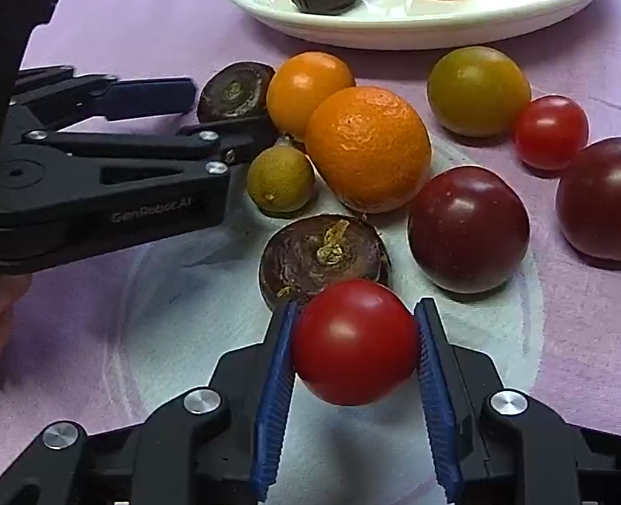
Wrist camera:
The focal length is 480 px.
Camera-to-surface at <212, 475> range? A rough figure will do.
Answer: 7 cm
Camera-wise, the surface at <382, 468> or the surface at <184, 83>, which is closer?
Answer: The surface at <382, 468>
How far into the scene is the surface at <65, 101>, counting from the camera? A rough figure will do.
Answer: 18 cm
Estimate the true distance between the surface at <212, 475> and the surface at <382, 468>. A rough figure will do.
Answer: 7 cm
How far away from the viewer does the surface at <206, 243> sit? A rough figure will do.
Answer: 19 cm
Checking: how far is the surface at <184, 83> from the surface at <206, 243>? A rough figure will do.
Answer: 9 cm
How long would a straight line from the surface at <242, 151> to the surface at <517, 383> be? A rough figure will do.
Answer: 13 cm
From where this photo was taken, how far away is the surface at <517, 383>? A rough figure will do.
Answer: 13 cm
